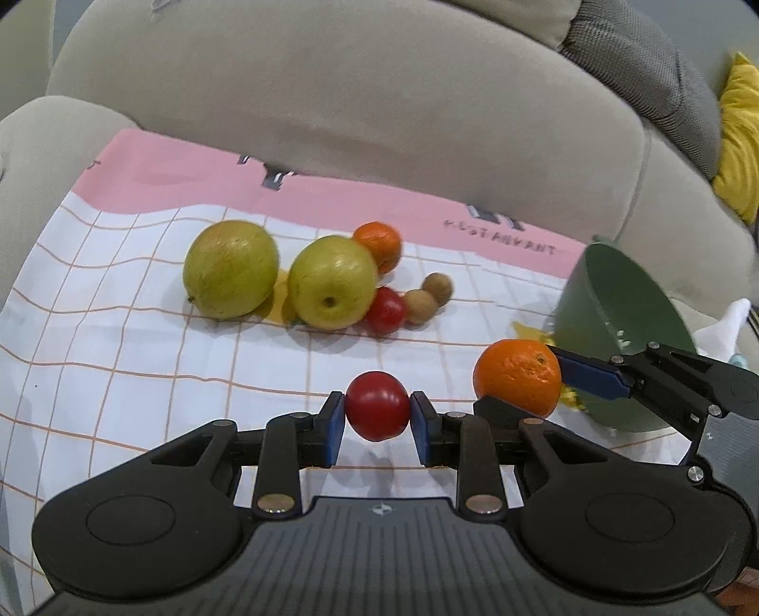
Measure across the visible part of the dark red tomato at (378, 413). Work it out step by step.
Physical size ≈ 2.9 cm
Endpoints: (368, 372), (385, 439)
Size in the image = √((385 - 368)² + (439 - 372)²) = 69 px
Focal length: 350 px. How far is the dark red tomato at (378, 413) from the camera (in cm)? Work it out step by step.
Distance = focal length × physical size / size in the image = 350 × 2.9 / 69 = 14.7 cm
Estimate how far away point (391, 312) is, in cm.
24.5
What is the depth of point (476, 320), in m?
0.292
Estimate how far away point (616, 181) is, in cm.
45.7
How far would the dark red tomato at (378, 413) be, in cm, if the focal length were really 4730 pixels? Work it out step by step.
Distance = focal length × physical size / size in the image = 4730 × 2.9 / 69 = 198.8 cm
